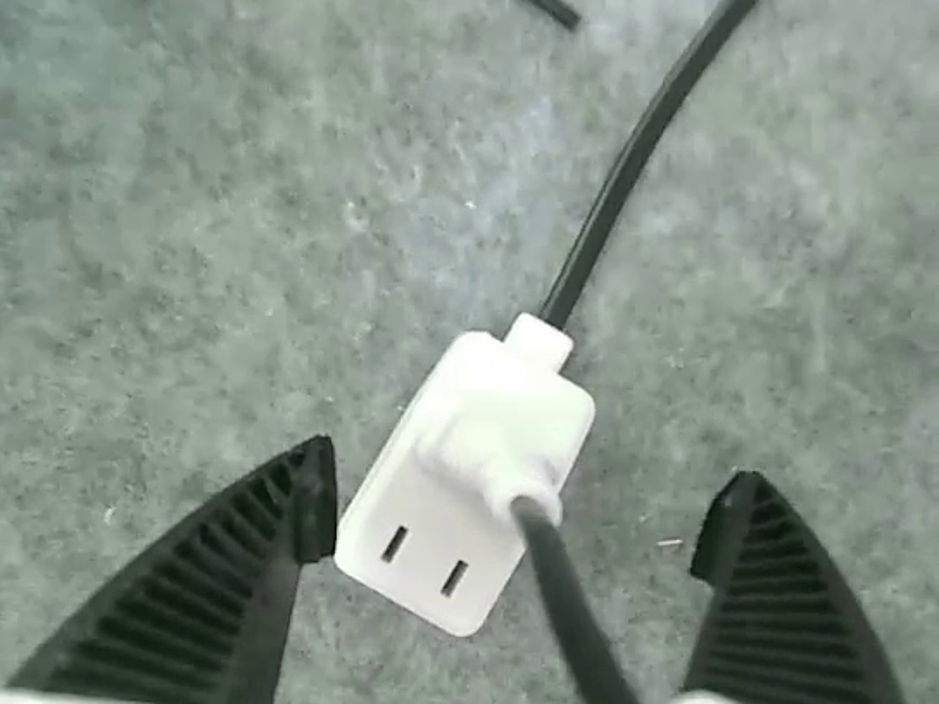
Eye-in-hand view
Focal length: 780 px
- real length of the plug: 6 cm
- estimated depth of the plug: 13 cm
